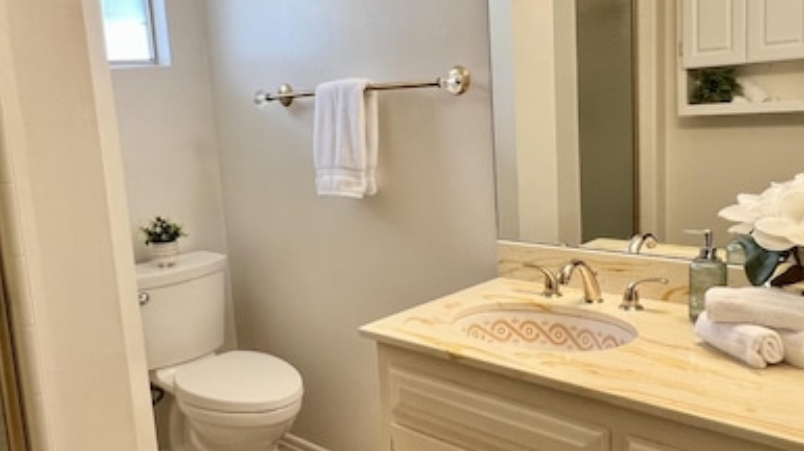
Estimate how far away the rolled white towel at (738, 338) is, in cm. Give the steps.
Edge pixels: (694, 334), (784, 353)
Real size ≈ 16.5 cm
Apparent size = √((784 - 694)² + (353 - 334)²) = 92 px
Focal length ≈ 740 px
Distance = focal length × real size / apparent size = 740 × 16.5 / 92 = 132.7 cm
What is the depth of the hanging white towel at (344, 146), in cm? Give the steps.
Edge pixels: (347, 78), (346, 198)
Real size ≈ 38.2 cm
Apparent size = √((347 - 346)² + (198 - 78)²) = 120 px
Distance = focal length × real size / apparent size = 740 × 38.2 / 120 = 235.6 cm
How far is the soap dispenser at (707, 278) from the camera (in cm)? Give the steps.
Edge pixels: (698, 231), (696, 321)
Real size ≈ 19.1 cm
Apparent size = √((698 - 696)² + (321 - 231)²) = 90 px
Distance = focal length × real size / apparent size = 740 × 19.1 / 90 = 157.0 cm
